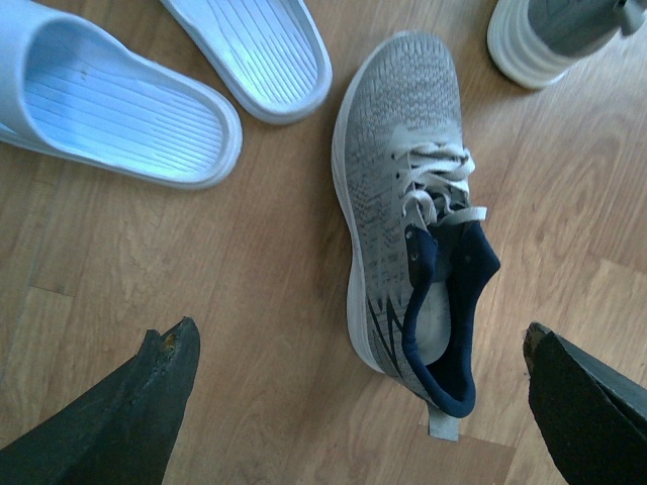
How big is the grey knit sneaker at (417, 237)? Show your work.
Actual size ≈ 26.8 cm
Endpoints: (397, 35), (437, 435)
Size in the image = √((437 - 397)² + (435 - 35)²) = 402 px
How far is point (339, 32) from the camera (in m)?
0.32
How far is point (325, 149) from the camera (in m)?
0.33
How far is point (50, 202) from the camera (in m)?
0.30
